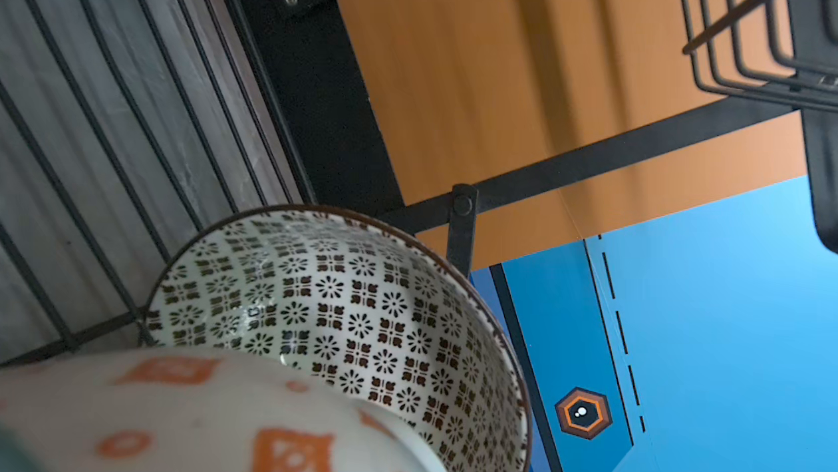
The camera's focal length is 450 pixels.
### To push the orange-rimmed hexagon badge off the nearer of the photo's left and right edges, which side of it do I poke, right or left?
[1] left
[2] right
1

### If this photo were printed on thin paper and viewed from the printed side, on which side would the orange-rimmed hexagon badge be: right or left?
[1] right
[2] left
1

